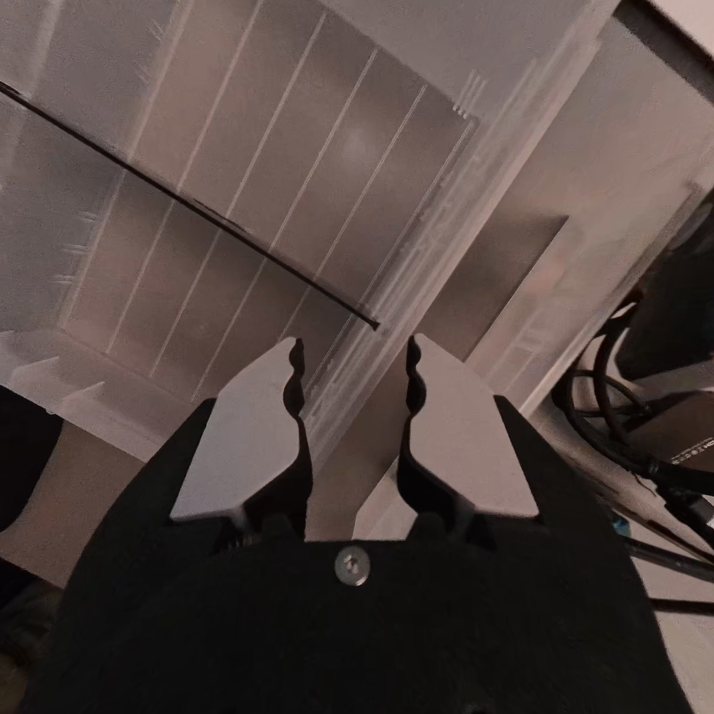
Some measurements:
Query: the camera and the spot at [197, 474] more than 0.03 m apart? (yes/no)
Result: Yes.
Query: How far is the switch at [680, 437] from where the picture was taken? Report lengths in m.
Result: Approx. 0.196 m.
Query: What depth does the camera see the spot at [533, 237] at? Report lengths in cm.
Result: Approx. 19.5 cm.
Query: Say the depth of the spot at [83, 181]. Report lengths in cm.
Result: Approx. 19.4 cm.
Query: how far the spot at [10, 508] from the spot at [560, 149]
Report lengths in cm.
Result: Approx. 48.3 cm.
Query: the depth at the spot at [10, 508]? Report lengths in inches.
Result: Approx. 9.6 in.
